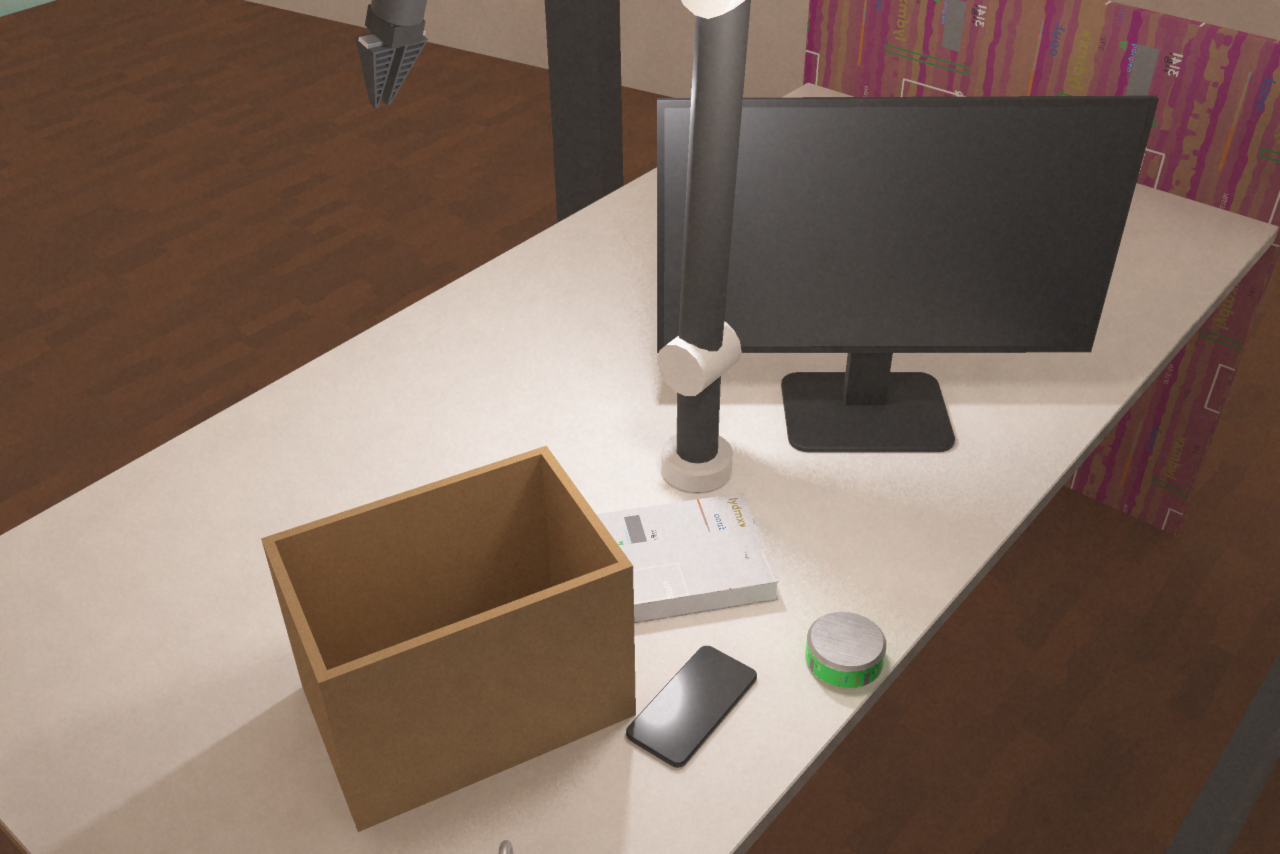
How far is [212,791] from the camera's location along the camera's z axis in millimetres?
1221

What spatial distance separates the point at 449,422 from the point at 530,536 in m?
0.39

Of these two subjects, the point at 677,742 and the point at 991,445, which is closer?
the point at 677,742

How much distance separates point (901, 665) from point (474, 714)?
1.583 ft

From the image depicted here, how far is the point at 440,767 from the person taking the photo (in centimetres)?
118.7

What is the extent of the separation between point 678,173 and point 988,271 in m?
0.41

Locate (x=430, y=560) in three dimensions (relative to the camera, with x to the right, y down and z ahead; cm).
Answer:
(-22.0, 14.0, 129.2)

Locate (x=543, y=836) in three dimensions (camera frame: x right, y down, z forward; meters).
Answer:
(-0.092, 0.391, 1.178)

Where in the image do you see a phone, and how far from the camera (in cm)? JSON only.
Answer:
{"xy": [691, 706], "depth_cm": 128.7}

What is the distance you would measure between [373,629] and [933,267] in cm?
80.1

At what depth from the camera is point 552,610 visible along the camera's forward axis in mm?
1134

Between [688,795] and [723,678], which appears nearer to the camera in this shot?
[688,795]

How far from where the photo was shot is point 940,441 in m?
1.62

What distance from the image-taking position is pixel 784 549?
4.855ft

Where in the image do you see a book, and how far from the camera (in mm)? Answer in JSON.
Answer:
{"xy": [693, 556], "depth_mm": 1428}

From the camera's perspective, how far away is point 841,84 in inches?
98.49

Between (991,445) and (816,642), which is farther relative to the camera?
(991,445)

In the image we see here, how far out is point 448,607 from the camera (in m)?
1.34

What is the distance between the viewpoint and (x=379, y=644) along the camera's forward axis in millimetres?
1327
